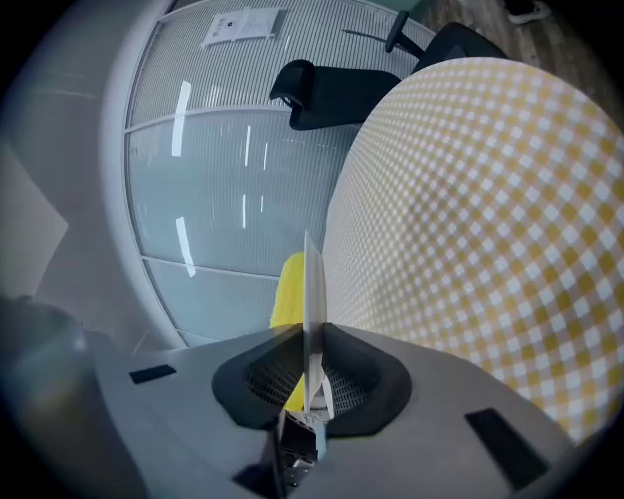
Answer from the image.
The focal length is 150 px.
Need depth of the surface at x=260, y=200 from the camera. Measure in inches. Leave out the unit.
33.3
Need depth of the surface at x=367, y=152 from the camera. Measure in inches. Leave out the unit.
14.2
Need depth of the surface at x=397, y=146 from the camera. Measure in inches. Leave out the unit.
8.9
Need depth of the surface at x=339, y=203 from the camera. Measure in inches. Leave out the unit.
24.0
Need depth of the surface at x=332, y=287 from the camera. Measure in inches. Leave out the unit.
22.7
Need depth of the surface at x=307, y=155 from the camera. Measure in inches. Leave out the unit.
29.5
